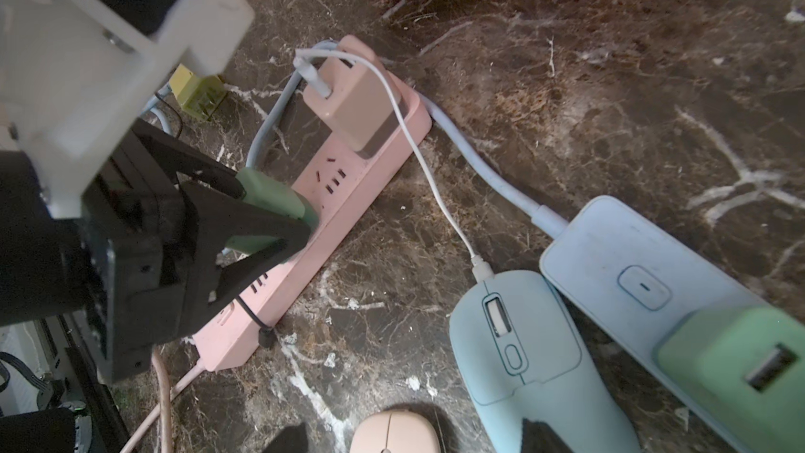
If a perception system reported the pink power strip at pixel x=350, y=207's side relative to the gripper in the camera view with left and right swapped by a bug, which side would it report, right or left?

Right.

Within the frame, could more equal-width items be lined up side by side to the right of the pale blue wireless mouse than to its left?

No.

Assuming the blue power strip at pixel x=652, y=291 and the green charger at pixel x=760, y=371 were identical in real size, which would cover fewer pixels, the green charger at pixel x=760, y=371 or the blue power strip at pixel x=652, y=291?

The blue power strip.

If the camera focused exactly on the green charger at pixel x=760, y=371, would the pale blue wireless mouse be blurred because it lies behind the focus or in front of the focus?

Behind the focus.

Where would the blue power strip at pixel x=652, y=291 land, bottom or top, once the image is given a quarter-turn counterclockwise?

Top.

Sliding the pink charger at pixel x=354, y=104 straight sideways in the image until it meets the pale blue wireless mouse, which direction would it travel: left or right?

Right.

